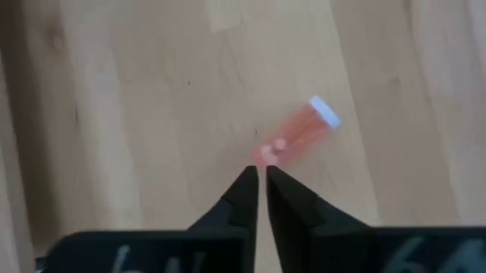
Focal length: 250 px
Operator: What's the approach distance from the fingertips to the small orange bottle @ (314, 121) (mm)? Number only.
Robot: 79
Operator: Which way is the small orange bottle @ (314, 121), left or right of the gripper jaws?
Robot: right
